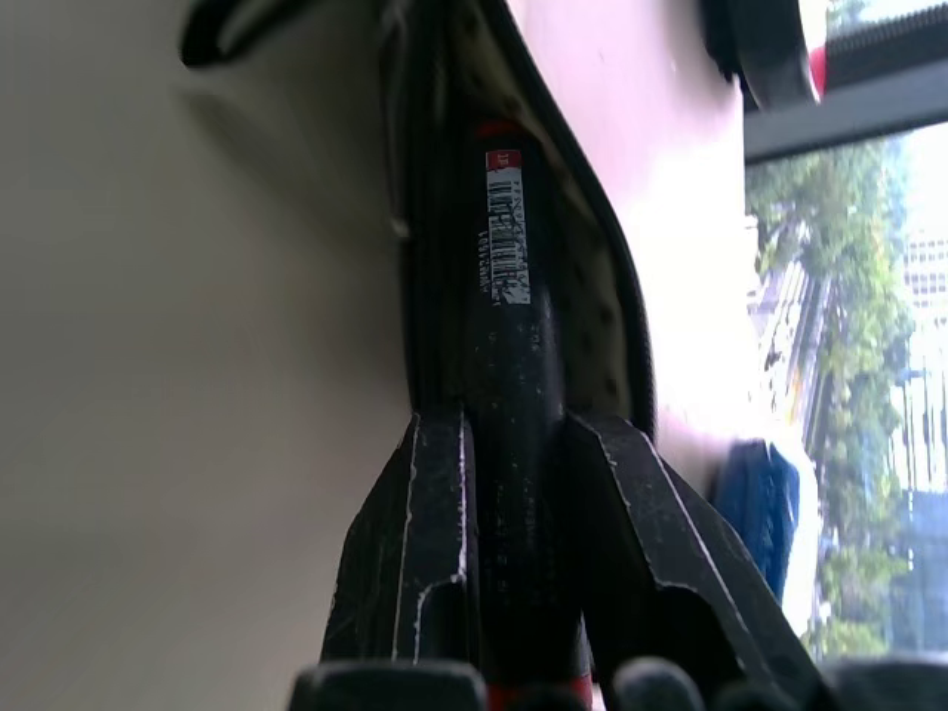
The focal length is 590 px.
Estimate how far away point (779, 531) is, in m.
0.397
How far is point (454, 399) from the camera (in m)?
0.097
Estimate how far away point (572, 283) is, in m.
0.113
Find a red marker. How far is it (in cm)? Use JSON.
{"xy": [504, 296], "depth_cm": 10.4}
